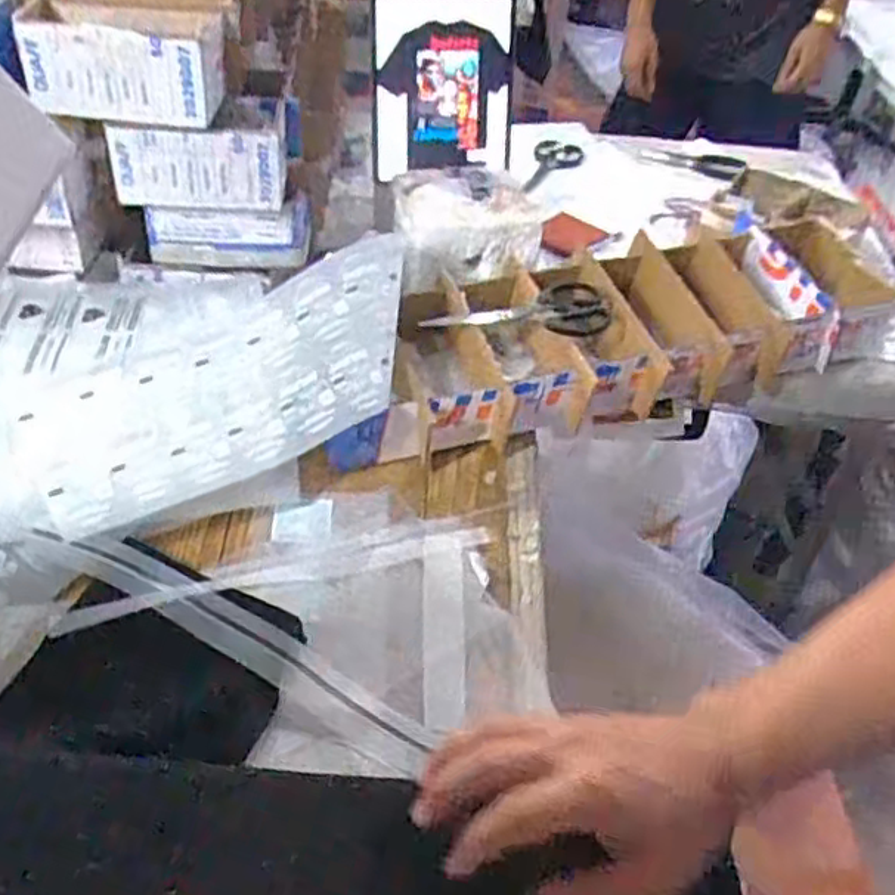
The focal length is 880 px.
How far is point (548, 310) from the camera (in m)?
0.875
